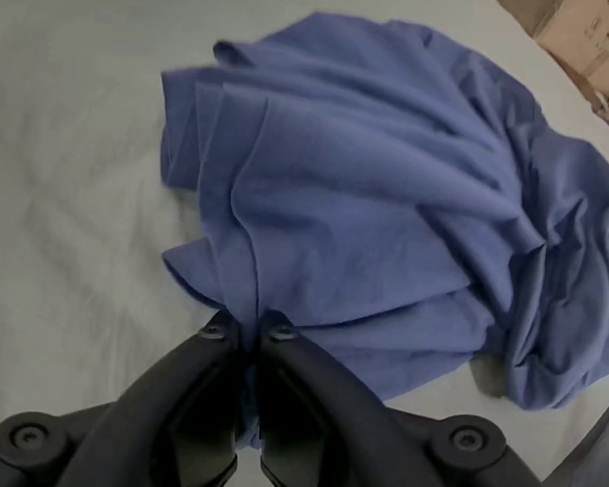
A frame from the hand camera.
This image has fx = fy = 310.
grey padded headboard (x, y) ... Can't see any grey padded headboard
depth at the spot at pixel (165, 261) (cm) ... 12
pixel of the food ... Can't see any food
the spot at pixel (388, 313) to the crumpled blue cotton short-sleeved shirt @ (394, 206) dist (cm) ... 5
